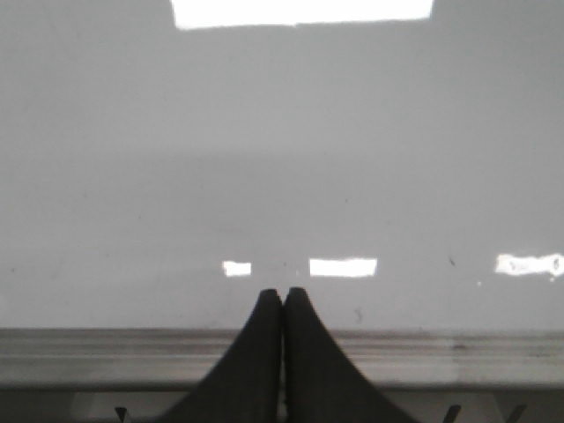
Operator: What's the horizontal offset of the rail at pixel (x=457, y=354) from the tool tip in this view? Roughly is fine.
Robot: About 0.06 meters right.
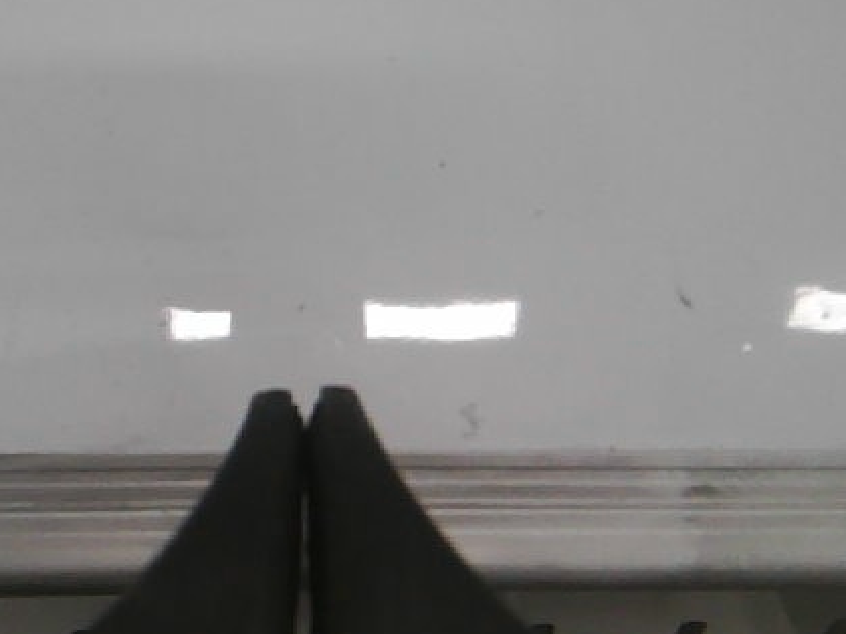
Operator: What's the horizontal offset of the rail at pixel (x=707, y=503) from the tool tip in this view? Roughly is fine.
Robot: About 0.06 meters right.
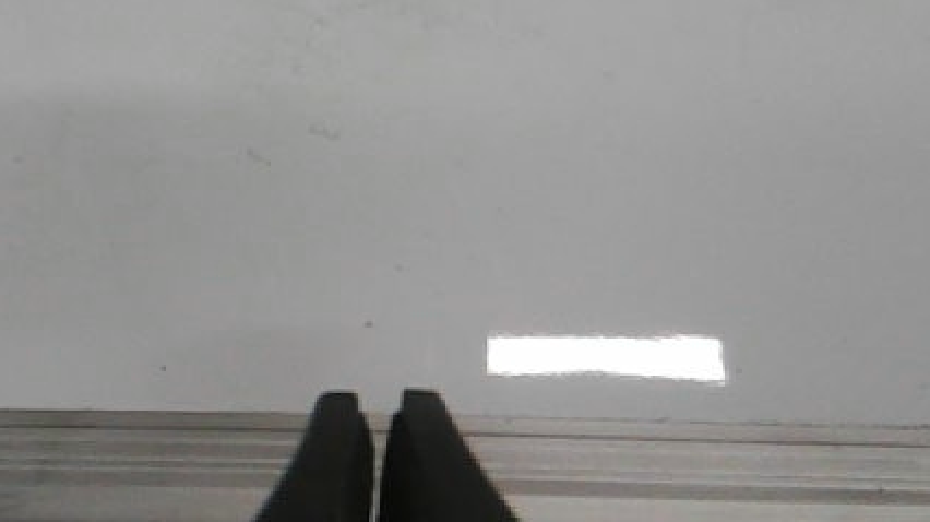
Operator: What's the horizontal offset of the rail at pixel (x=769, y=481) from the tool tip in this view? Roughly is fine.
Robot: About 0.06 meters right.
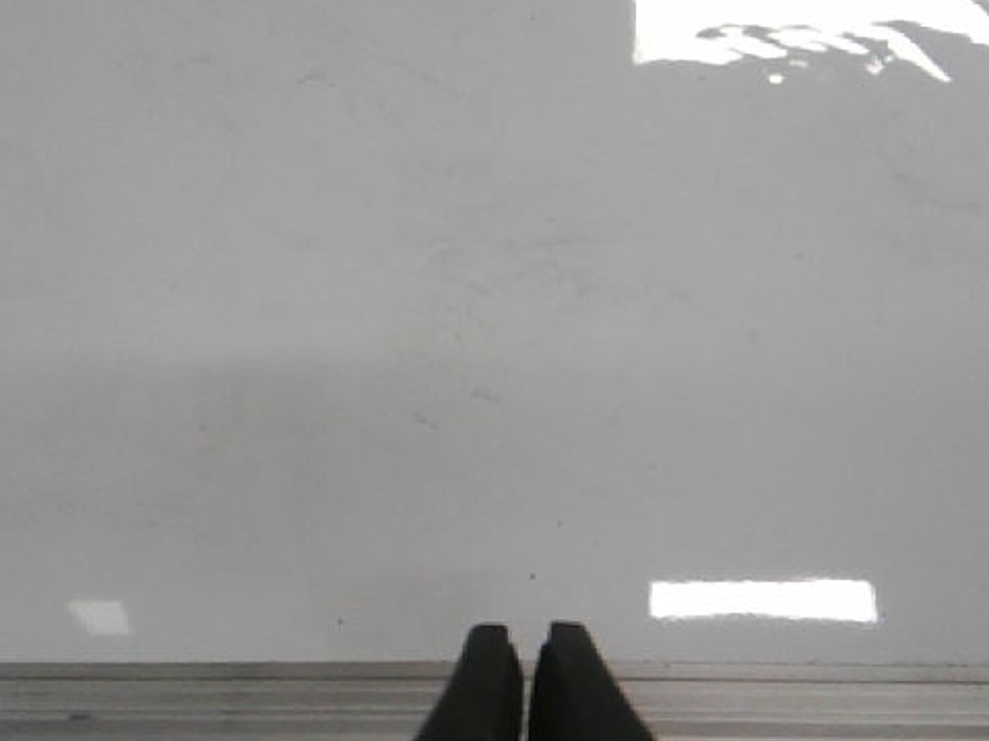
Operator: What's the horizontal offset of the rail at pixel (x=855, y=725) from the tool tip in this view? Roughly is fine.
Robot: About 0.06 meters right.
